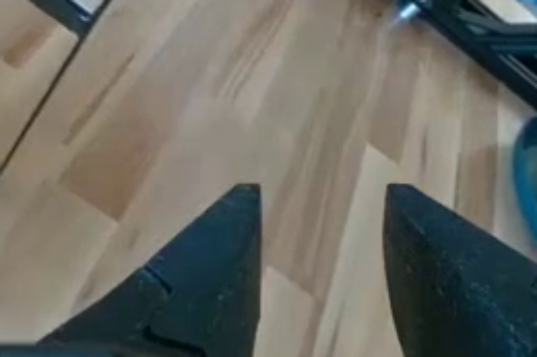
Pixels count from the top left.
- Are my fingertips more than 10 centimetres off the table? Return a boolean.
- True.
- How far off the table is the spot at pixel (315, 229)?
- Relative to the table, the height of the spot at pixel (315, 229) is 0.0 centimetres.
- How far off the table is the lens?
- The camera is 30.8 centimetres above the table.
